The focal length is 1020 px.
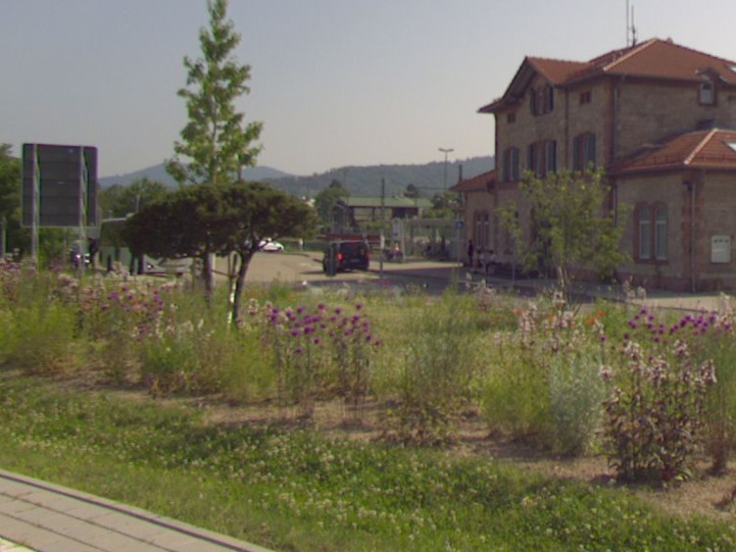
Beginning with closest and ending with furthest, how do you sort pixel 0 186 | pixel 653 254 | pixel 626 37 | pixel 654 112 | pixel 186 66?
pixel 186 66, pixel 653 254, pixel 654 112, pixel 626 37, pixel 0 186

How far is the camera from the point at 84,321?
11.8 m

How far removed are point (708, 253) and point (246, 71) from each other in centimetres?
1997

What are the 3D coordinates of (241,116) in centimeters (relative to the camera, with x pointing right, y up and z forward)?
(-268, 340, 2291)

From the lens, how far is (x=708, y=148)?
3669 cm

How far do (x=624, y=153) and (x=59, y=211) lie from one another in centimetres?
2537

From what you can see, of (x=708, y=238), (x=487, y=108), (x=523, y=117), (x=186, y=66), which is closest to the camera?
(x=186, y=66)

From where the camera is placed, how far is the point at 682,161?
3527 cm

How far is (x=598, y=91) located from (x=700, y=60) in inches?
248

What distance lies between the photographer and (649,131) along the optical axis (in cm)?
4150

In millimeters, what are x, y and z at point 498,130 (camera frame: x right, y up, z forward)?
(7042, 7566, 53833)

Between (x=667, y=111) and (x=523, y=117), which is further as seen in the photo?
(x=523, y=117)

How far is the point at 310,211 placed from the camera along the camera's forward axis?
15502mm

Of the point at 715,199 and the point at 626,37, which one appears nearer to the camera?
the point at 715,199

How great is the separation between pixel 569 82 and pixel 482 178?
16.1 metres

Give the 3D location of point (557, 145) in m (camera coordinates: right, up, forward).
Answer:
(8.73, 5.81, 45.77)

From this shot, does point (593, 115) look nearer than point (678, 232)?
No

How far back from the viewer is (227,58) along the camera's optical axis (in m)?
23.1

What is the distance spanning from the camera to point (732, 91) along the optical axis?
139 feet

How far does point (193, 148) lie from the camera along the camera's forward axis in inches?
891

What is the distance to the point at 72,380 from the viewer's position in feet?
33.9

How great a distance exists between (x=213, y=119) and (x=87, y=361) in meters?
12.4

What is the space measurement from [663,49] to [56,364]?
40.0 meters
